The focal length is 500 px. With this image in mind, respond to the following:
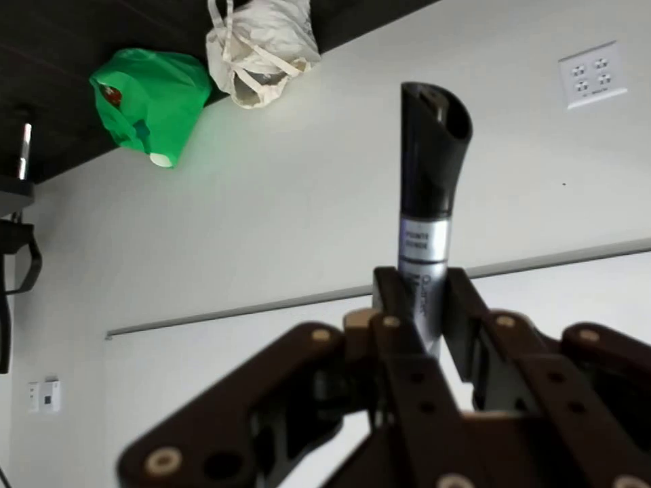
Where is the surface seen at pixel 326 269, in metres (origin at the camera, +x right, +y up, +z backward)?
(0.003, -0.074, -1.450)

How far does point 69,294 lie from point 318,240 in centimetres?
126.5

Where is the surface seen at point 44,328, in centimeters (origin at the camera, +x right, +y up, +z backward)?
(-123.4, -37.1, -219.2)

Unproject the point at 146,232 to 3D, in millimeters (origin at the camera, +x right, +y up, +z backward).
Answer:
(-682, 43, -1898)

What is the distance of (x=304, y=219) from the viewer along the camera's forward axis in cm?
151.2

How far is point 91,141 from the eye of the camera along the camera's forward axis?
2.131m

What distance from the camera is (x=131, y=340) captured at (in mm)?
1862

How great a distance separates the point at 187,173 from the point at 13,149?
3.010 ft

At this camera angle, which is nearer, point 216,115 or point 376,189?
point 376,189

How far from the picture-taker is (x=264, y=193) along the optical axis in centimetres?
161.0

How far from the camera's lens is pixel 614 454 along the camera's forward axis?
0.074m

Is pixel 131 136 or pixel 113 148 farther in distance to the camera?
pixel 113 148

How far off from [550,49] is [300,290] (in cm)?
91.6

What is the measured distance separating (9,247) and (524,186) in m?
2.054

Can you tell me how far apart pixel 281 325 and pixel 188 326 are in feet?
1.308

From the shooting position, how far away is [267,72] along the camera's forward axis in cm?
150.2

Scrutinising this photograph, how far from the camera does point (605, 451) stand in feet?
0.246

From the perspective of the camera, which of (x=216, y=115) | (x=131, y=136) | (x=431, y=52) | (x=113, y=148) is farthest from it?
(x=113, y=148)

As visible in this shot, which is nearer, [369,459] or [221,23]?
[369,459]

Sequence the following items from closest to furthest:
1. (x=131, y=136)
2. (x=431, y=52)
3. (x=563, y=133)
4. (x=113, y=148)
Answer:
(x=563, y=133), (x=431, y=52), (x=131, y=136), (x=113, y=148)

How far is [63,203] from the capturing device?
7.318ft

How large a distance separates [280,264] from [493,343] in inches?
56.34

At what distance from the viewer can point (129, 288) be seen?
1912 mm
